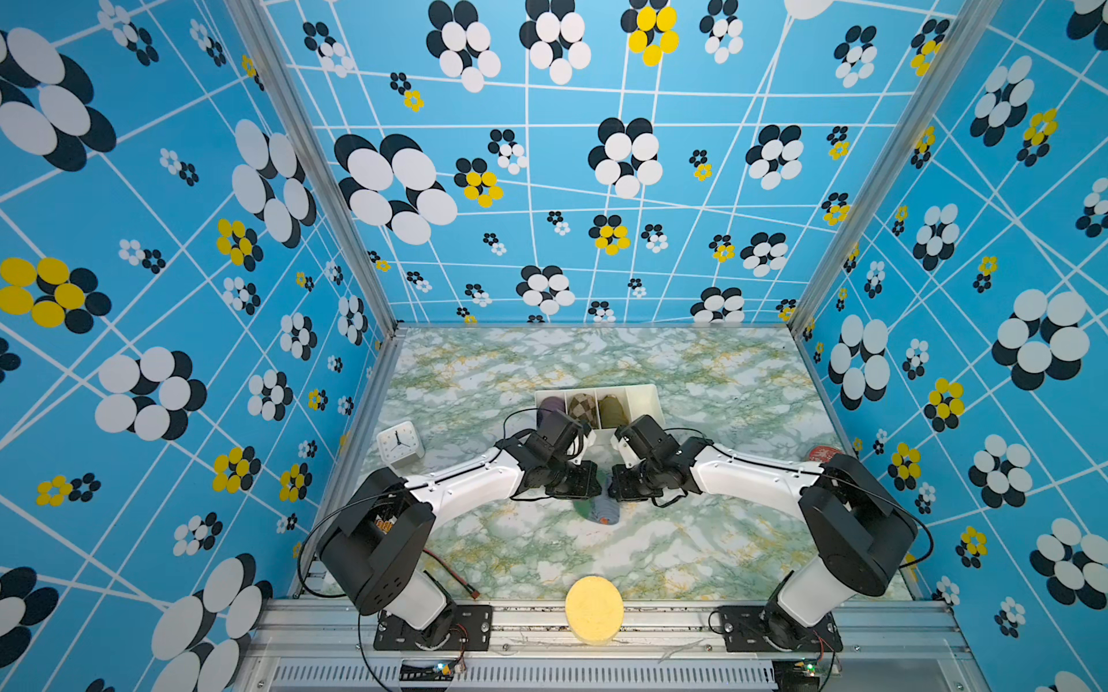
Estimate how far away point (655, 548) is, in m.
0.842
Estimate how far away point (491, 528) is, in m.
0.870
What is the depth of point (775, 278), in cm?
113.7
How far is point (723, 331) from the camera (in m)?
1.215
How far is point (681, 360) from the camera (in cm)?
115.1
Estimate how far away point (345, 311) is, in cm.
104.7
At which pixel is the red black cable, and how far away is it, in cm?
(472, 591), 78.9 cm
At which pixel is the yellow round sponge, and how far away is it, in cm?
(595, 606), 74.6 cm
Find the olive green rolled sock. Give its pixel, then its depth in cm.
(611, 414), 97.3 cm
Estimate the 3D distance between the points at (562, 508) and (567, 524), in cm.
3.5
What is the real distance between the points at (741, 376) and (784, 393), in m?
0.109
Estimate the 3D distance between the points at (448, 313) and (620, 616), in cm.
88.3
